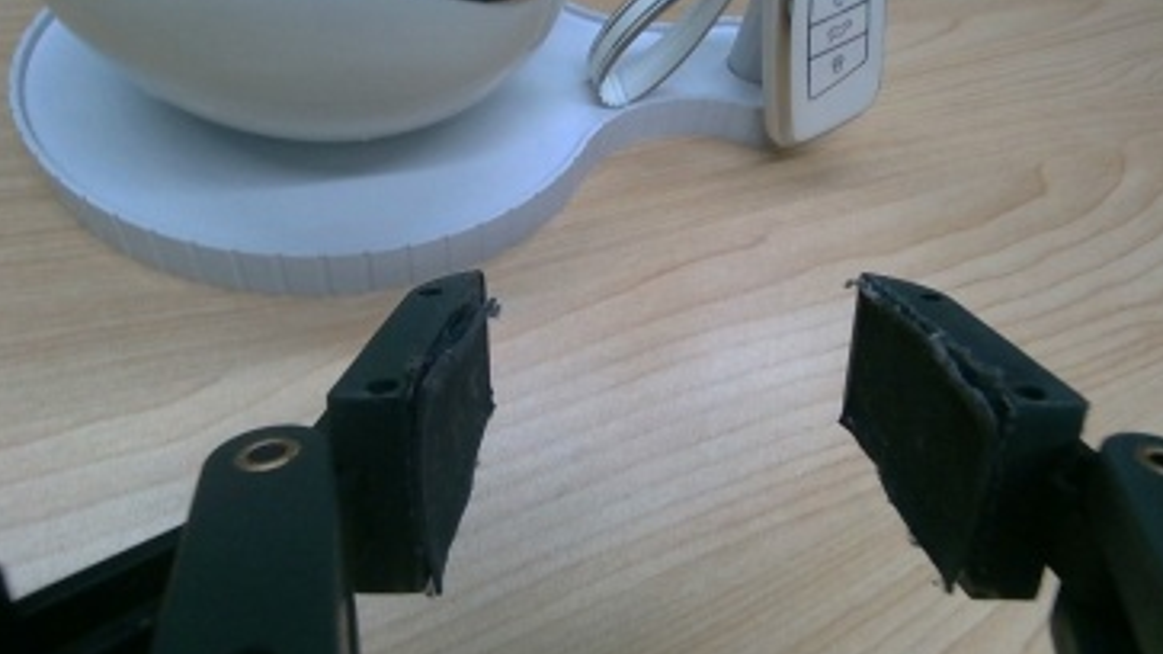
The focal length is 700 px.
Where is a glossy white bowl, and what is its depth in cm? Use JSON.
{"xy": [321, 20], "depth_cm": 13.7}
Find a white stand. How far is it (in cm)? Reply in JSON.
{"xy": [245, 213], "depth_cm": 17.4}
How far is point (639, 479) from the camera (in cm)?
16.2
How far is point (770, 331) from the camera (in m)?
0.20
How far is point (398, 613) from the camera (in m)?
0.14
